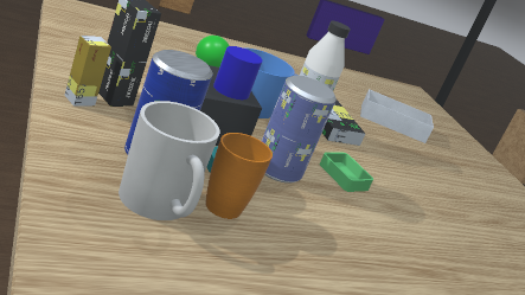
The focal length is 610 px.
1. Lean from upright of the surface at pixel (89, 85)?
Around 0 degrees.
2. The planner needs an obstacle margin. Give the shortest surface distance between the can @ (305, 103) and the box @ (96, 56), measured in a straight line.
Around 8 inches.
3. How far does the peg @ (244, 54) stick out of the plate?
Around 2 inches.
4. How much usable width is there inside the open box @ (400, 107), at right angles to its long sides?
Around 2 inches.
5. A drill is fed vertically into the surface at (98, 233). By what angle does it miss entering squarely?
Around 0 degrees.
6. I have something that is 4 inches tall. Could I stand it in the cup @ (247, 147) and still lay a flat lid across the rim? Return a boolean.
False
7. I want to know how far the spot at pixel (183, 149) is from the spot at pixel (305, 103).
Around 7 inches.
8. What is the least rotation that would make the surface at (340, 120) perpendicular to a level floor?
Around 90 degrees.
